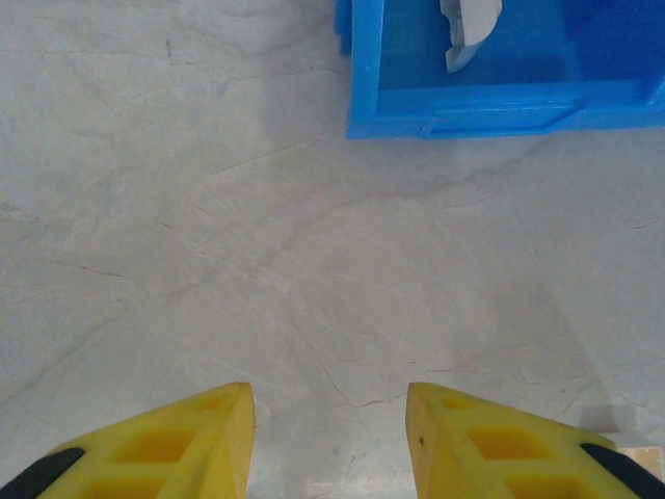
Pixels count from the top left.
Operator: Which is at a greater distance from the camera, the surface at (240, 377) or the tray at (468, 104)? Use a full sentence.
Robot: Of the surface at (240, 377) and the tray at (468, 104), the more distant from the viewpoint is the surface at (240, 377).
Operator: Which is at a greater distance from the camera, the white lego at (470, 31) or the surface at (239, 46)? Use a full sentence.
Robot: Of the white lego at (470, 31) and the surface at (239, 46), the more distant from the viewpoint is the surface at (239, 46).
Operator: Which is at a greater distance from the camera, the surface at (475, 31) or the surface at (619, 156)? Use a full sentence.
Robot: Of the surface at (475, 31) and the surface at (619, 156), the more distant from the viewpoint is the surface at (619, 156).
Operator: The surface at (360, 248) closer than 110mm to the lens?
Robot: no
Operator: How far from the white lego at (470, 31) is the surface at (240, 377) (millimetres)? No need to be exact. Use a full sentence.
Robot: The actual distance between the surface at (240, 377) and the white lego at (470, 31) is close to 230mm.
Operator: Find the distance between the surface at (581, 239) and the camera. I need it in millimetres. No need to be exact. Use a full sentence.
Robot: The distance between the lens and the surface at (581, 239) is 246mm.
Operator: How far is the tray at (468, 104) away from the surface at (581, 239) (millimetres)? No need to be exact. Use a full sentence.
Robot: From the tray at (468, 104) to the surface at (581, 239) it is 120mm.
